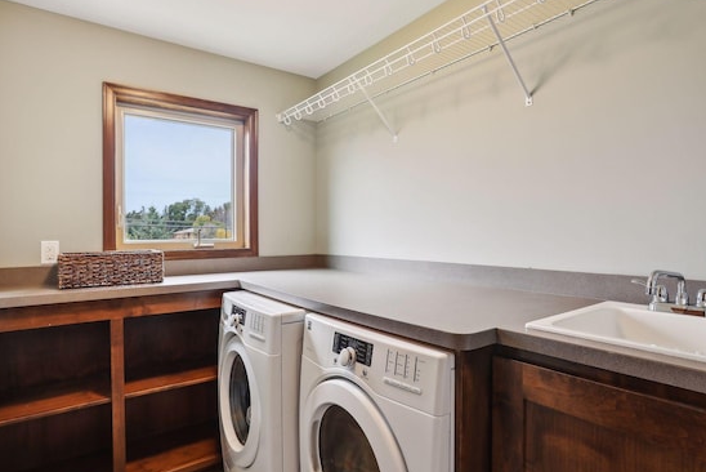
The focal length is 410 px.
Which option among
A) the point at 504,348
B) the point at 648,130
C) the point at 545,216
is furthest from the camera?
the point at 545,216

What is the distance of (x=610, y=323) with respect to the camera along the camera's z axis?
1.20 m

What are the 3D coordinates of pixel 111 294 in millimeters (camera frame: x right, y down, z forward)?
(-1017, 248, 1767)

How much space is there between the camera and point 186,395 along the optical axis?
93.3 inches

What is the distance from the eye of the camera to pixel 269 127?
2.74 metres

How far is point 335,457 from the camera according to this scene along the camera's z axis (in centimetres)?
134

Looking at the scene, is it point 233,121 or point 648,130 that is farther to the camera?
point 233,121

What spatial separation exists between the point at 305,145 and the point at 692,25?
2.19 m

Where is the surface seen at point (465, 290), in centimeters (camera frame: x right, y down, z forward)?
(47, 23, 167)

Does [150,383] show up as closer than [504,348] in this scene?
No

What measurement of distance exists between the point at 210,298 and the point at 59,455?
1.08m

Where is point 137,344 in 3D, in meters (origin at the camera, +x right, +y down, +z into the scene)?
(-1.17, 0.59, 2.27)

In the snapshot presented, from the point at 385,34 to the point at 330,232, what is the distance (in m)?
1.27

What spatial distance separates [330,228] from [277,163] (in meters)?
0.57

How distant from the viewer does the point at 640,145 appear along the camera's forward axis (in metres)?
1.29

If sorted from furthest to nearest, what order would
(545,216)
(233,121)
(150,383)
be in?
(233,121), (150,383), (545,216)

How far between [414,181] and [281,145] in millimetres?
1086

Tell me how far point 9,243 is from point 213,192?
1.02 m

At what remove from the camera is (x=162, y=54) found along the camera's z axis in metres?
2.36

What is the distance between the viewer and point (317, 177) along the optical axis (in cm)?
293

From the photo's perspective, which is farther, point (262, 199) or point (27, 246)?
point (262, 199)

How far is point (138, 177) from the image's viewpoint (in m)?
2.38

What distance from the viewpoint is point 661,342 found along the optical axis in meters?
1.11
